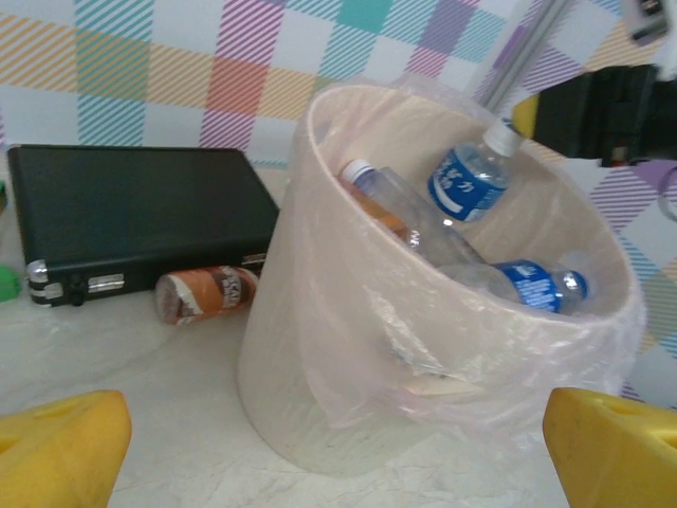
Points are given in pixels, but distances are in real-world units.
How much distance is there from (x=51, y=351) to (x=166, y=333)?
0.351 ft

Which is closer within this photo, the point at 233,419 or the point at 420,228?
the point at 420,228

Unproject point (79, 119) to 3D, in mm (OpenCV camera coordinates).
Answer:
(-363, -196, 591)

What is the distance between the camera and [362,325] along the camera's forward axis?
245mm

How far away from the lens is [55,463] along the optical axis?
0.070 metres

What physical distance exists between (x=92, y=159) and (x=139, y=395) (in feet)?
0.961

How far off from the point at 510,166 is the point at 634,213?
461 millimetres

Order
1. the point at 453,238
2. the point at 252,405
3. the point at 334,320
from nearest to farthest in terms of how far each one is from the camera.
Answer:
the point at 334,320, the point at 453,238, the point at 252,405

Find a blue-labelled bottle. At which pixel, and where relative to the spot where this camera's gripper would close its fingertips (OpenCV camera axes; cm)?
(471, 182), offset (12.4, -10.1, 27.9)

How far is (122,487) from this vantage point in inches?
13.58

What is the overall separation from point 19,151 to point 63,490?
20.79 inches

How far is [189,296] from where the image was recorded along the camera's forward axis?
0.422m

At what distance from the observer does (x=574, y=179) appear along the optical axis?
79.2 centimetres

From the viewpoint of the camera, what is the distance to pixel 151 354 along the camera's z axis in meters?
0.434

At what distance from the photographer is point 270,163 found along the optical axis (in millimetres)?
801

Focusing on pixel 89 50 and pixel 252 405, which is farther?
pixel 89 50

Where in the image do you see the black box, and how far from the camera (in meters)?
[127, 206], 0.472 meters

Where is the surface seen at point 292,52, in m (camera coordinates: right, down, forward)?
(-0.063, -0.321, 0.653)

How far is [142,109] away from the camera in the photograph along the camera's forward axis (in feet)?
2.028
